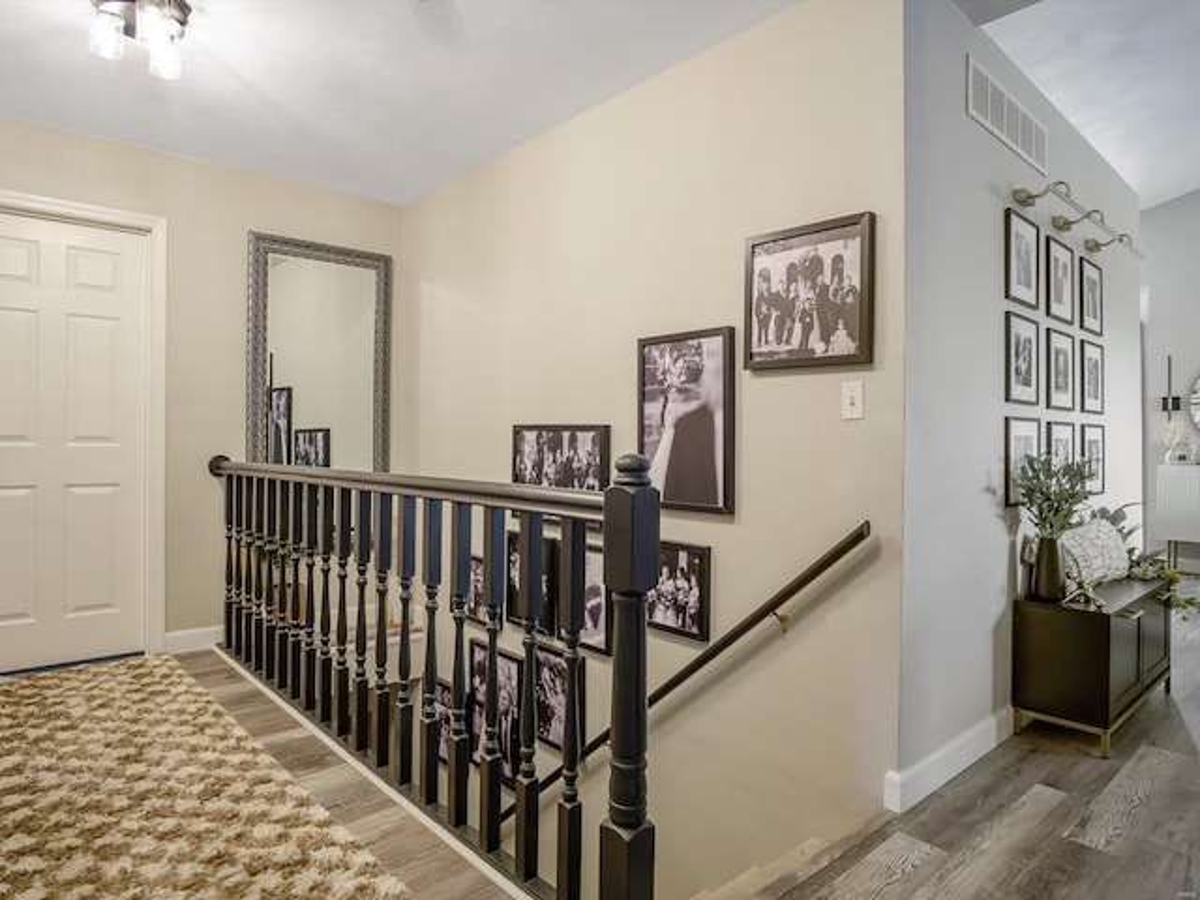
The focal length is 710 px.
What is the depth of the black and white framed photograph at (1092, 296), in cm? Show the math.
Opposite edges: (1091, 260), (1091, 333)
Real size ≈ 35.7 cm
Apparent size = 333 - 260 = 73 px
Depth = focal length · real size / apparent size = 710 · 35.7 / 73 = 347.2 cm
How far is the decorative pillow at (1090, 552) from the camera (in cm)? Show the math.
Opposite edges: (1063, 553), (1128, 553)
Real size ≈ 26.7 cm
Apparent size = 1128 - 1063 = 65 px
Depth = focal length · real size / apparent size = 710 · 26.7 / 65 = 291.6 cm
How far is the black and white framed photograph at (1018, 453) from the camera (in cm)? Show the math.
Opposite edges: (1019, 417), (1018, 506)
Real size ≈ 34.4 cm
Apparent size = √((1019 - 1018)² + (506 - 417)²) = 89 px
Depth = focal length · real size / apparent size = 710 · 34.4 / 89 = 274.4 cm
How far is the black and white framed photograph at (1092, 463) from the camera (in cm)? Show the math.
Opposite edges: (1093, 424), (1093, 495)
Real size ≈ 35.8 cm
Apparent size = 495 - 424 = 71 px
Depth = focal length · real size / apparent size = 710 · 35.8 / 71 = 358.0 cm
